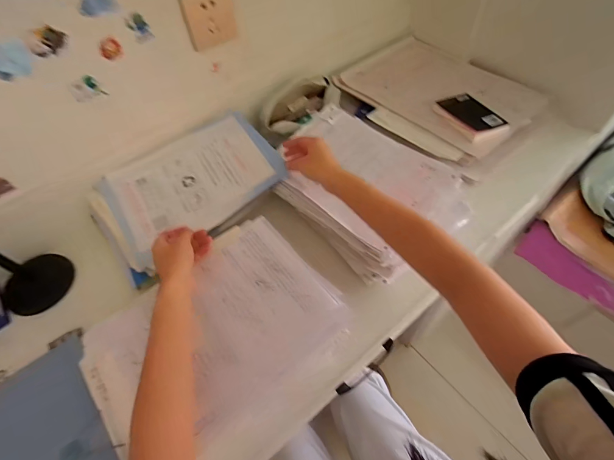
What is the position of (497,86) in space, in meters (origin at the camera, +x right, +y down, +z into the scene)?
(0.420, -0.315, 0.748)

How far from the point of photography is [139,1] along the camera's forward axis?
1.685 feet

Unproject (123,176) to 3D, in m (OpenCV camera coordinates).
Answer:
(-0.329, -0.097, 0.611)

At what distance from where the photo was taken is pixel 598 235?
87.5 cm

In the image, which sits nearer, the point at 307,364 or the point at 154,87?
the point at 307,364

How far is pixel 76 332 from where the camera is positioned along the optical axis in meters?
0.54

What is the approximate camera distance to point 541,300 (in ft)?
3.43

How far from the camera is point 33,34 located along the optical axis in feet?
1.48

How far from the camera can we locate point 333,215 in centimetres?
53.0

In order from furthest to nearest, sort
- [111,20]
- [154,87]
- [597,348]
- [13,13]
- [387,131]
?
[597,348], [387,131], [154,87], [111,20], [13,13]

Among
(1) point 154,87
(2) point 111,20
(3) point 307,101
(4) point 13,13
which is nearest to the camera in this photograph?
(4) point 13,13

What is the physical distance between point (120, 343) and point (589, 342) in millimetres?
1240

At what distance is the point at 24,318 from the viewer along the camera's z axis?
1.842 feet

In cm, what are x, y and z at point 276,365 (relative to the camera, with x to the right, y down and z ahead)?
(-3.9, 17.7, 44.3)

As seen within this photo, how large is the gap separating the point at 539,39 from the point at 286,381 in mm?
848

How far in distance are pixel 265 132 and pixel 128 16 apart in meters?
0.29

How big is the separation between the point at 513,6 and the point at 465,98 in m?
0.26

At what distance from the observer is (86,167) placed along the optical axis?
22.96 inches

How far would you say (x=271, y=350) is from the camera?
0.45 metres

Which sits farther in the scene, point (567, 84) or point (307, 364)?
point (567, 84)

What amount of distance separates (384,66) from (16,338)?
880 mm

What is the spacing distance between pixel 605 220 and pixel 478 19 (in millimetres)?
604

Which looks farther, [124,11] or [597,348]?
[597,348]
